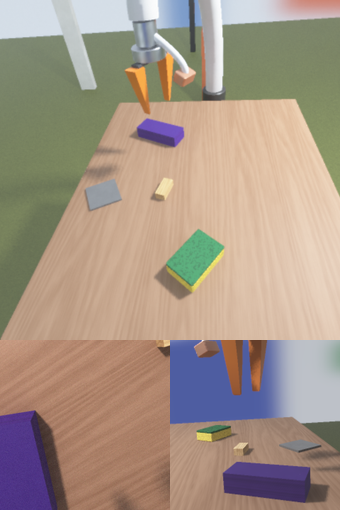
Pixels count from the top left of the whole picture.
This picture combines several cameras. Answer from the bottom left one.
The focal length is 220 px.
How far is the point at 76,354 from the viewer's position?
228 mm

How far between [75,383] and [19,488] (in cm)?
13.2

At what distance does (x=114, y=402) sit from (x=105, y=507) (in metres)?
0.151

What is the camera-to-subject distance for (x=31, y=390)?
23.7cm

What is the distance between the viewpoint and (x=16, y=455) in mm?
224

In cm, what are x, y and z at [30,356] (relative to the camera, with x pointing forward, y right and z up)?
(22.5, -5.6, 7.2)

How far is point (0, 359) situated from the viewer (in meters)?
0.223

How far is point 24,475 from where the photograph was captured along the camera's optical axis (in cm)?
23.3

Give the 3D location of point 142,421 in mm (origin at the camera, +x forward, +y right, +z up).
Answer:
(262, 69, 4)

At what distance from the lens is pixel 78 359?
230 mm

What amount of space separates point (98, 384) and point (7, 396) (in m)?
0.101

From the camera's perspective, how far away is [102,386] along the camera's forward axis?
0.797ft

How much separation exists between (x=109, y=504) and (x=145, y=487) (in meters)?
0.054

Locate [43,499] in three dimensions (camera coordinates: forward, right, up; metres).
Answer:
(0.246, -0.048, -0.085)

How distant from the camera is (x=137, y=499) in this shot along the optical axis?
0.993ft

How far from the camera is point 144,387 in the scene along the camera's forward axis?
247mm
